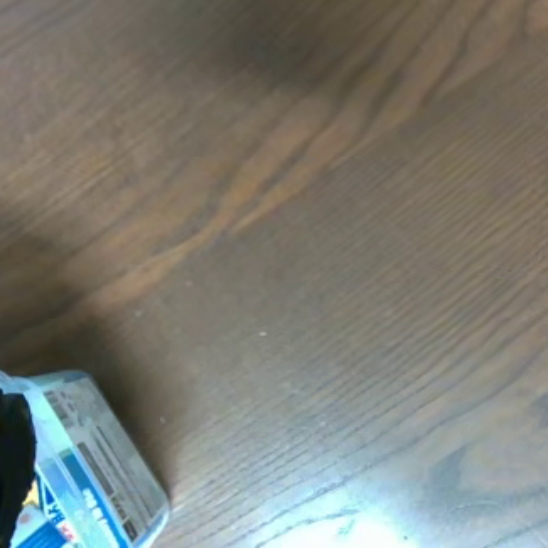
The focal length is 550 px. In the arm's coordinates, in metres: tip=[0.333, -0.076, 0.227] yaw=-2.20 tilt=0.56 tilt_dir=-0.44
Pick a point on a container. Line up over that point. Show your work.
Container: at (96, 496)
Where the gripper would land: (349, 347)
Gap right in the picture ≈ -0.124 m
Gap up in the picture ≈ -0.071 m
Picture right, in the arm's axes = (cos(yaw), sin(yaw)) = (cos(-2.20), sin(-2.20)) = (-0.589, -0.808)
Picture up, in the arm's axes = (-sin(yaw), cos(yaw)) = (0.808, -0.589)
Move = gap right · picture right + gap up · picture up = -0.124 · (-0.589, -0.808) + (-0.071) · (0.808, -0.589) = (0.016, 0.142) m
Target = tip + move = (0.333, -0.076) + (0.016, 0.142) = (0.349, 0.066) m
Distance to move = √(0.016² + 0.142²) = 0.143 m
Lined up before moving (within 0.02 m)? 0.143 ≥ 0.02, so no
